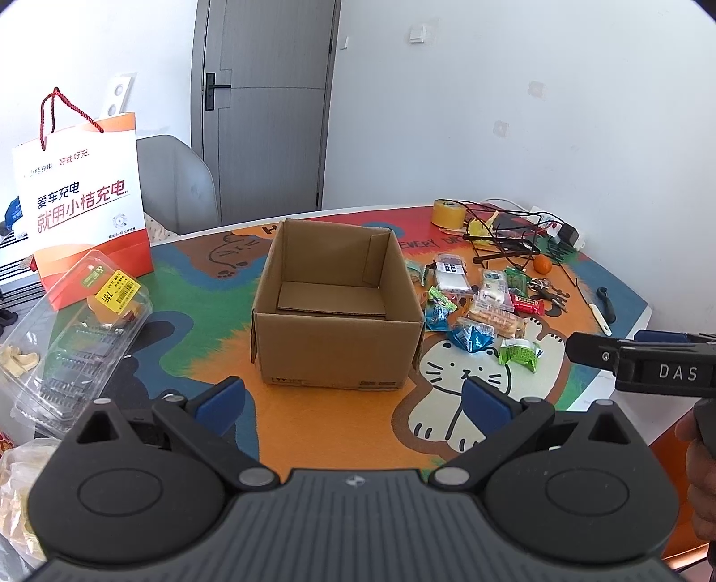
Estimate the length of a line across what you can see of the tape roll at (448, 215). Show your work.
Real span ≈ 7.4 cm
Opposite edges: (432, 211), (464, 217)
Apparent span = √((464 - 432)² + (217 - 211)²) = 33 px
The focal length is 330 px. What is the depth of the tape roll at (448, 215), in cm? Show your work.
Distance from the camera = focal length × real span / apparent span = 330 × 7.4 / 33 = 74.0 cm
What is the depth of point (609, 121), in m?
0.584
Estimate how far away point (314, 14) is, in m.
1.422
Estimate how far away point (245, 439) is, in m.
0.273
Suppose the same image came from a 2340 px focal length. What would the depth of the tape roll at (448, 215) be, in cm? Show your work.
Distance from the camera = focal length × real span / apparent span = 2340 × 7.4 / 33 = 524.7 cm
